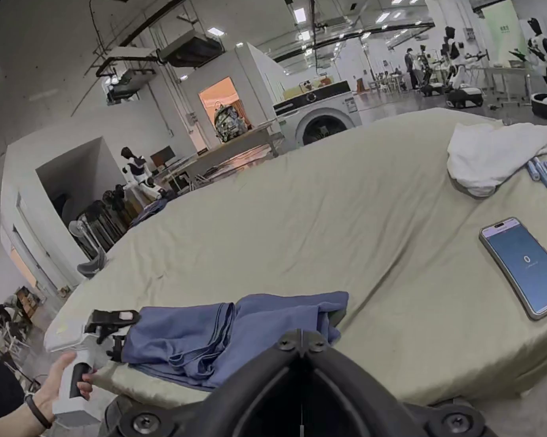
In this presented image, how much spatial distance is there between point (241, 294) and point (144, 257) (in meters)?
0.560

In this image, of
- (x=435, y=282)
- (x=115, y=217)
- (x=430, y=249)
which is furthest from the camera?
(x=115, y=217)

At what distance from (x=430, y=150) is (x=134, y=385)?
0.838 meters

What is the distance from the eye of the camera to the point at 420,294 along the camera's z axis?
209mm

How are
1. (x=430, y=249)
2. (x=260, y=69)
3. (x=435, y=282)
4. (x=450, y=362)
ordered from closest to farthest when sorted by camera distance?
(x=450, y=362) → (x=435, y=282) → (x=430, y=249) → (x=260, y=69)

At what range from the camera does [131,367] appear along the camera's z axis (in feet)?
0.982

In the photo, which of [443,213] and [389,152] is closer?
[443,213]

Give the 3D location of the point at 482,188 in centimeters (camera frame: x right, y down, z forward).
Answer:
(33.9, -5.7, 25.9)

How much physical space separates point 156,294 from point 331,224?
427 millimetres

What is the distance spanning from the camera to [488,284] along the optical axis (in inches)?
6.43

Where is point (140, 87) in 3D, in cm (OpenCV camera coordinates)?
(-390.3, -375.5, 512.1)

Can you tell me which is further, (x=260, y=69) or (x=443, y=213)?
(x=260, y=69)

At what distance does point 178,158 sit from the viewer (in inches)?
243.57

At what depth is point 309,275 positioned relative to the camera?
0.327 metres

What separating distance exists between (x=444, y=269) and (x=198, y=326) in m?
0.355

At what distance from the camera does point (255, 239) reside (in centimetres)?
48.7

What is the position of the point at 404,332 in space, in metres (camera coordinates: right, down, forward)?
(0.133, 0.117, 0.184)

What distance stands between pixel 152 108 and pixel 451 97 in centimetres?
732.1

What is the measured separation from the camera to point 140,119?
207.17 inches

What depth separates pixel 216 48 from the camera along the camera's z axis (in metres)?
5.014

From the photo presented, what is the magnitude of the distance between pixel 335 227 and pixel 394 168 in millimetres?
244

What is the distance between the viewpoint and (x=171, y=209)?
116.8 cm
